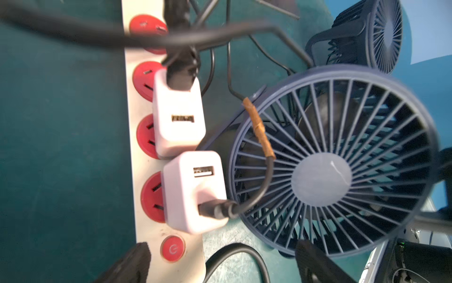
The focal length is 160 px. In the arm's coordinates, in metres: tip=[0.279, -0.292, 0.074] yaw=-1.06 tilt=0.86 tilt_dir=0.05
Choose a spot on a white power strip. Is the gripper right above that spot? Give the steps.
White power strip: pixel (186, 269)
Going straight down, the gripper lands at: (194, 221)
Error right in the image ≈ -0.012 m
Error up in the image ≈ -0.026 m
Image right, in the arm's axes = (cos(yaw), sin(yaw)) = (cos(-1.06), sin(-1.06)) = (0.489, -0.872)
Image up, in the arm's axes = (-sin(yaw), cos(yaw)) = (0.872, 0.489)
Move = error right · image right + error up · image up = -0.012 · (0.489, -0.872) + (-0.026) · (0.872, 0.489) = (-0.029, -0.002) m
Goal = tip + move = (0.279, -0.292) + (-0.029, -0.002) = (0.250, -0.294) m
Length of the move = √((-0.029)² + (-0.002)²) = 0.029 m
Lined up (within 0.02 m)? 0.029 ≥ 0.02, so no
